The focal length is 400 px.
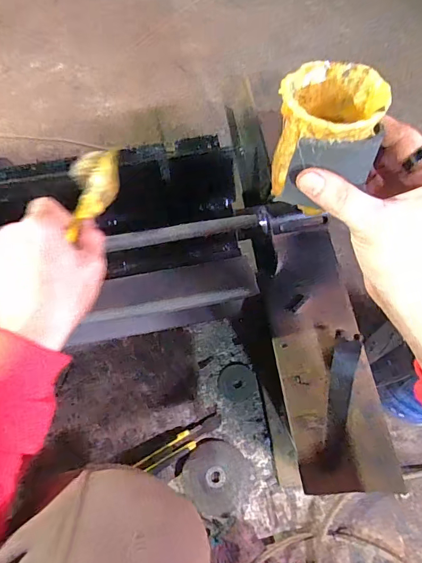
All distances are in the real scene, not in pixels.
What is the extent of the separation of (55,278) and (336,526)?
52.2 centimetres

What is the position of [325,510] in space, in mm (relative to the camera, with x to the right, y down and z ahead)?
(161, 323, 571)

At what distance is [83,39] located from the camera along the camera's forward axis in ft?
3.213

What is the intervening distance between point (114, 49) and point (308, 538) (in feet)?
3.507

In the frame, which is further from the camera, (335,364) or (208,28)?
(208,28)

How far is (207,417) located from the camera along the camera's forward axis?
2.061ft

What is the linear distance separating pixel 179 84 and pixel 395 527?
3.014ft

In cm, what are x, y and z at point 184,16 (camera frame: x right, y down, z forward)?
(-6.6, -66.3, 101.3)

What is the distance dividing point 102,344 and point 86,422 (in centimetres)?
12.4

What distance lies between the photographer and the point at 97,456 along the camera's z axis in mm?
610

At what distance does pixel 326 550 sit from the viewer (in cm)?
55.2

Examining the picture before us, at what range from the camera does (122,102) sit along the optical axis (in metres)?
0.899

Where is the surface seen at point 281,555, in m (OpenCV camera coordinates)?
(0.097, 0.375, 0.552)

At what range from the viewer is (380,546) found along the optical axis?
0.552m

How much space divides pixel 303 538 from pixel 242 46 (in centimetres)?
99.2

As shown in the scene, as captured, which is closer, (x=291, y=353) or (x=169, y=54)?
(x=291, y=353)

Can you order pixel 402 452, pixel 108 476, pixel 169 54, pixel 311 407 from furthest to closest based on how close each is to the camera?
1. pixel 169 54
2. pixel 402 452
3. pixel 311 407
4. pixel 108 476

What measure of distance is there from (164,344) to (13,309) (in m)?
0.404

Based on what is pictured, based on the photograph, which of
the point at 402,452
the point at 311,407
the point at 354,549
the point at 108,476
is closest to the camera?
the point at 108,476

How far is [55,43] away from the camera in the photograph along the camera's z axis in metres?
0.974

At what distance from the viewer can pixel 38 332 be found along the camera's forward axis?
0.287 m

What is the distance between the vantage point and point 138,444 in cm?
61.9

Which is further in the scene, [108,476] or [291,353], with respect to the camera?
[291,353]
